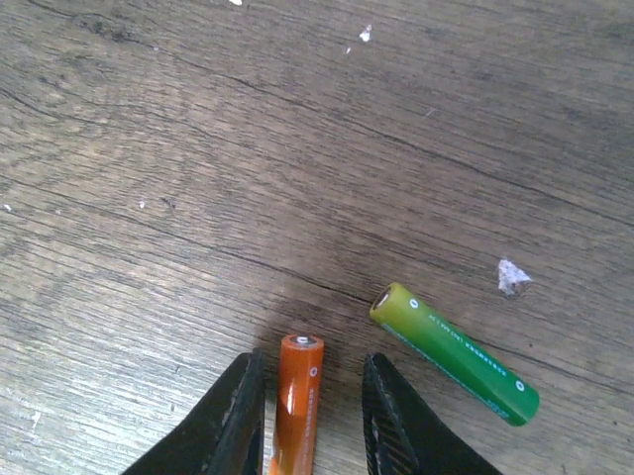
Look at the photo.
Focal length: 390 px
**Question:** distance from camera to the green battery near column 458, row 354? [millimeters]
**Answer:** 87 mm

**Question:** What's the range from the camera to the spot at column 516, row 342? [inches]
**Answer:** 3.7 in

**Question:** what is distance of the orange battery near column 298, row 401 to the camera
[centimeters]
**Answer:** 9.0 cm

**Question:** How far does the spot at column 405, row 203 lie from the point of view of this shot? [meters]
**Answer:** 0.094 m

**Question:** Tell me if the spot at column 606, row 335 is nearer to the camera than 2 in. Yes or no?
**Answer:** no

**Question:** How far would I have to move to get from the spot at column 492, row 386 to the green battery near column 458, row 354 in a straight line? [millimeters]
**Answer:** 11 mm

